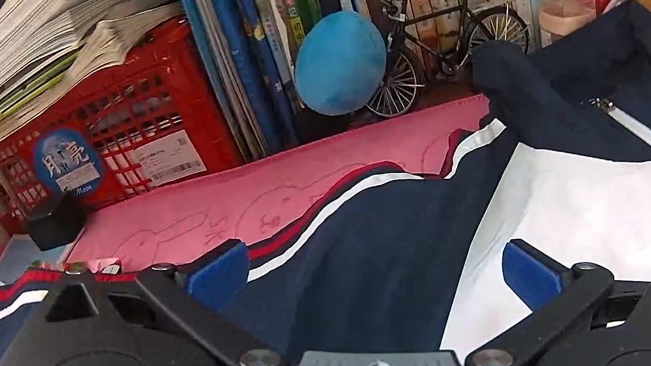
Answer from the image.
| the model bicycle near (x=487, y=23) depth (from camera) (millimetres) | 323 |
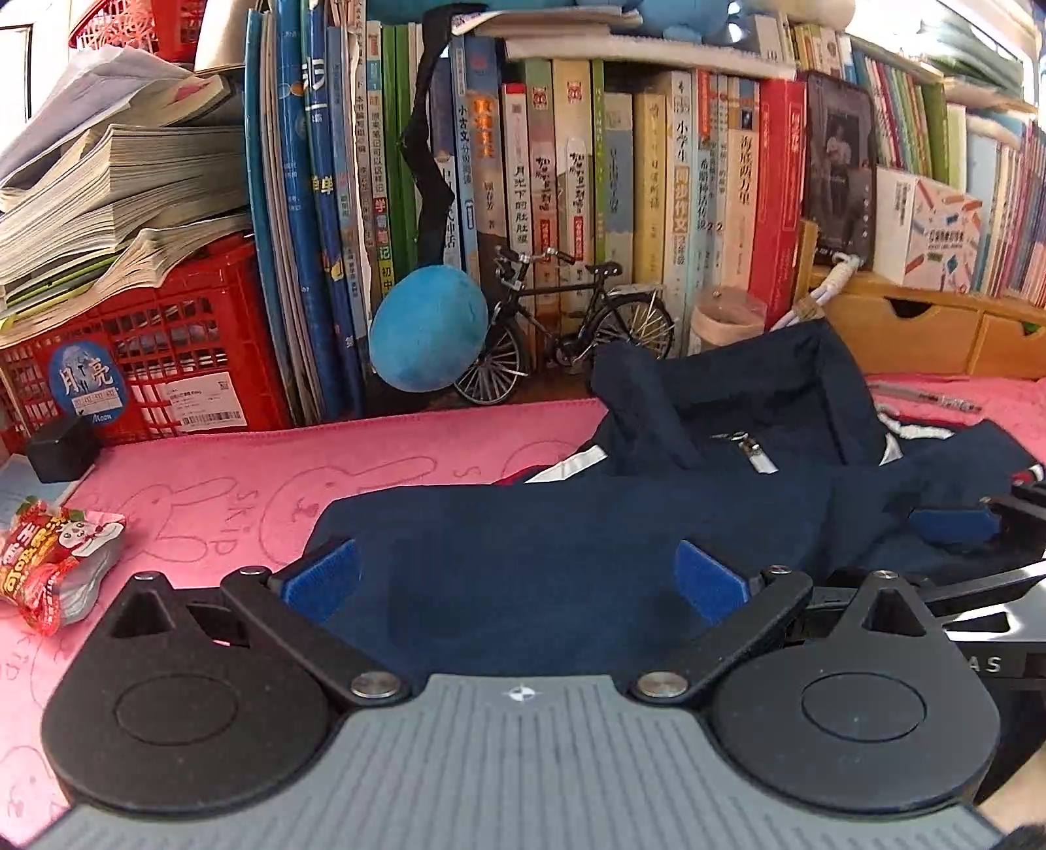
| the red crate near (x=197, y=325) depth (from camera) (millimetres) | 257 |
